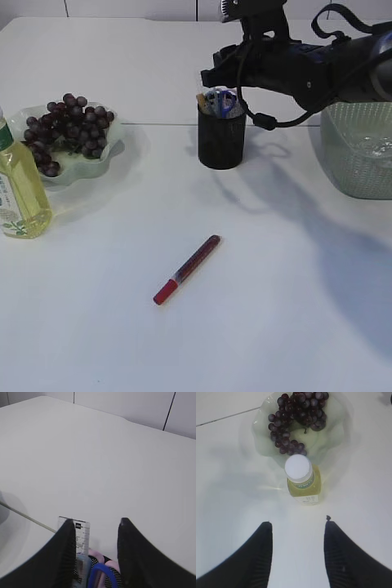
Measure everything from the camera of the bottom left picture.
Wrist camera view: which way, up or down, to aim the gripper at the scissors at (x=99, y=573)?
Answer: That's a move down.
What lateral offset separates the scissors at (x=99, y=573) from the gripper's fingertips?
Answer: It's 0.004 metres right.
